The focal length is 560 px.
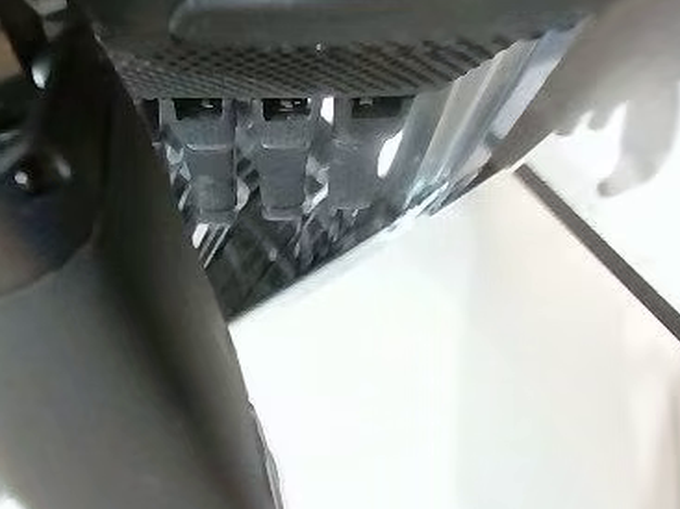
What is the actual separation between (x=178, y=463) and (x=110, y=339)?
20 mm

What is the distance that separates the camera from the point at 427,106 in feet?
0.417

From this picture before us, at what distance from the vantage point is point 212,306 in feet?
0.215

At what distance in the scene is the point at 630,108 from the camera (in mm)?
726

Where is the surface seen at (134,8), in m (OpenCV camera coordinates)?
(-0.023, -0.027, 0.062)

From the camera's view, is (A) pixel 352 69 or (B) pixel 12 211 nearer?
(B) pixel 12 211

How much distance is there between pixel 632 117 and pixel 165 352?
0.768m

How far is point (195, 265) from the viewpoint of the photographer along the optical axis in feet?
0.207

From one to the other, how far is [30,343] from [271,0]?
0.148 ft

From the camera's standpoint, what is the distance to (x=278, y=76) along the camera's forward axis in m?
0.085

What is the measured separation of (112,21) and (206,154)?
0.064 m

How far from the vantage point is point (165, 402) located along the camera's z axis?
0.059 meters

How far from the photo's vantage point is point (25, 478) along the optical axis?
56 millimetres

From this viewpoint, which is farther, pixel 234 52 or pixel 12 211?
pixel 234 52

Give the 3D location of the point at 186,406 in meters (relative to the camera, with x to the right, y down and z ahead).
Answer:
(-0.017, 0.017, 0.061)

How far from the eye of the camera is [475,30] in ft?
0.255

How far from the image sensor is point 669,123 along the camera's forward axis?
2.327ft

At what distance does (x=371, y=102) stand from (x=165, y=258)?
72 millimetres

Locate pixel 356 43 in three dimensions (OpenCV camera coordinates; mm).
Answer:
(2, -27, 78)

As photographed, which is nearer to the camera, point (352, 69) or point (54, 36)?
point (54, 36)
